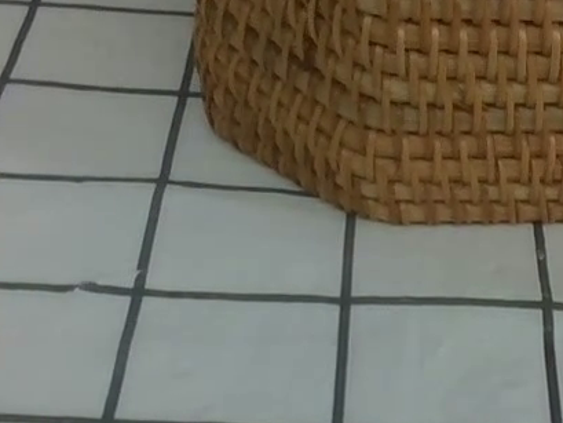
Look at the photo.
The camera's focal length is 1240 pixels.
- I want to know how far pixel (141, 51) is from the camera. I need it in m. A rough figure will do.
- roughly 0.38 metres
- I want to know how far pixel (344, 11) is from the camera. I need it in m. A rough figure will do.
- roughly 0.29 metres
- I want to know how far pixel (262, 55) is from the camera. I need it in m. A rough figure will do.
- roughly 0.32 metres
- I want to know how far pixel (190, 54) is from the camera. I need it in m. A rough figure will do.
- roughly 0.38 metres
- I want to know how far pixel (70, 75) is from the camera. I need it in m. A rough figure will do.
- roughly 0.37 metres
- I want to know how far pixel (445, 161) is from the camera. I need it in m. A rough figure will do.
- roughly 0.31 metres
